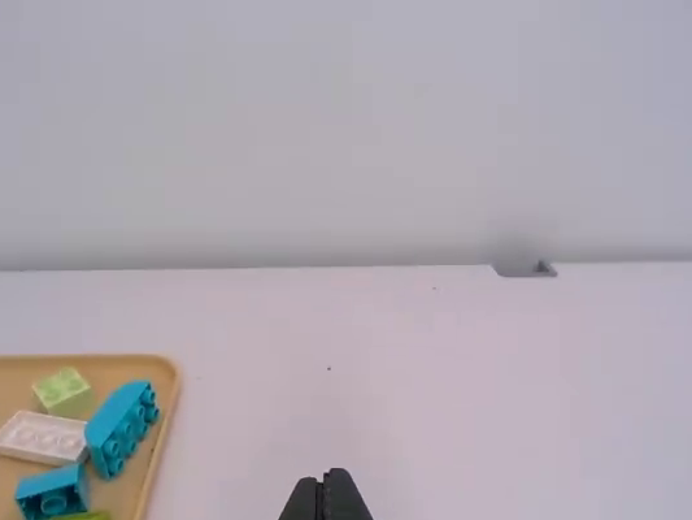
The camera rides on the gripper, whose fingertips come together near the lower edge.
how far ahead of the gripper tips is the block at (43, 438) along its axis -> Close to 7.6in.
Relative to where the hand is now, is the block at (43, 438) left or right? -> The answer is left.
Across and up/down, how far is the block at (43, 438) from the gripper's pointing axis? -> Go 7.2in to the left and 5.7in down.
